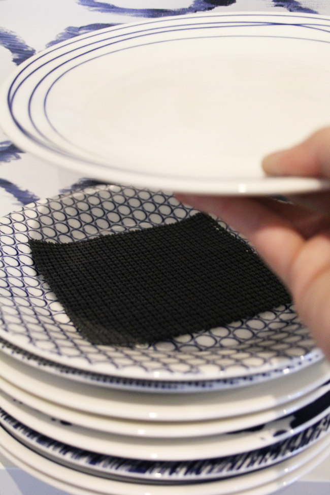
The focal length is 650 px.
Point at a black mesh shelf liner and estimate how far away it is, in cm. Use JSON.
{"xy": [157, 282], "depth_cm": 38.4}
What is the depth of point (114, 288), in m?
0.38
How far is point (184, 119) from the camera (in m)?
0.33
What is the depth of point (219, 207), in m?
0.32
